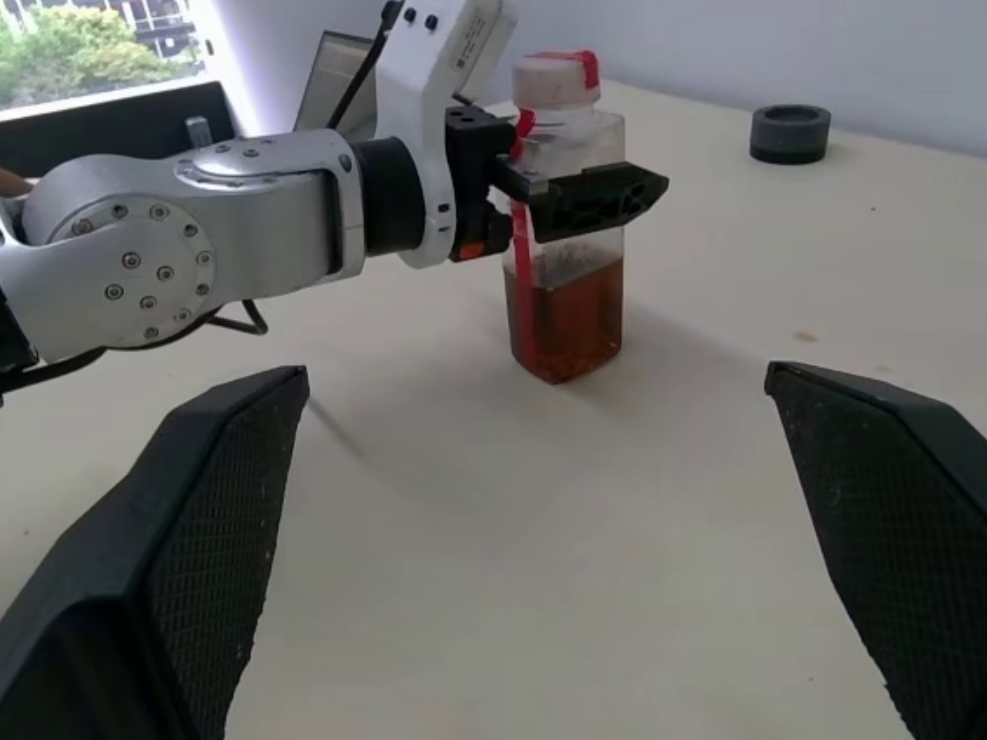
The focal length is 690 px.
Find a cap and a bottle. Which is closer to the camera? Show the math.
Cap: at (550, 79), depth ≈ 29.4 cm
Bottle: at (561, 282), depth ≈ 32.8 cm
Comparison: 29.4 < 32.8
Closer: cap
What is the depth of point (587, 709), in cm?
21.3
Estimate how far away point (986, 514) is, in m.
0.062
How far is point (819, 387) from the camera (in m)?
0.090
